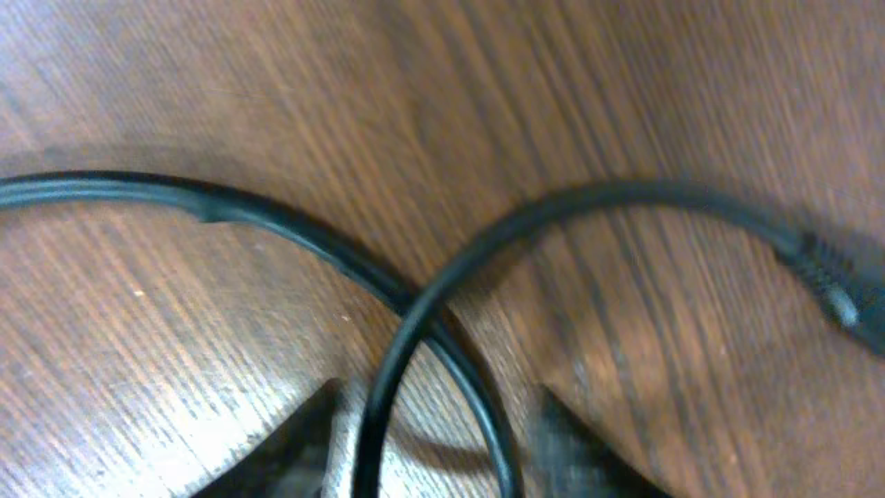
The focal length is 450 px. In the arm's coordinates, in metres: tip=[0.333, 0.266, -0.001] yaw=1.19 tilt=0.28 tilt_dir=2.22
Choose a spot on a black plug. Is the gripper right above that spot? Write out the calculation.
Black plug: at (846, 288)
Going straight down, the gripper lands at: (432, 393)
Gap right in the picture ≈ 0.100 m
Gap up in the picture ≈ 0.023 m
Picture right, in the arm's axes = (cos(yaw), sin(yaw)) = (cos(1.19), sin(1.19)) = (0.372, 0.928)
Picture up, in the arm's axes = (-sin(yaw), cos(yaw)) = (-0.928, 0.372)
Move = gap right · picture right + gap up · picture up = 0.100 · (0.372, 0.928) + 0.023 · (-0.928, 0.372) = (0.016, 0.101) m
Target = tip + move = (0.333, 0.266) + (0.016, 0.101) = (0.349, 0.367) m
Length of the move = √(0.016² + 0.101²) = 0.102 m
Lined up (within 0.02 m)? 0.102 ≥ 0.02, so no
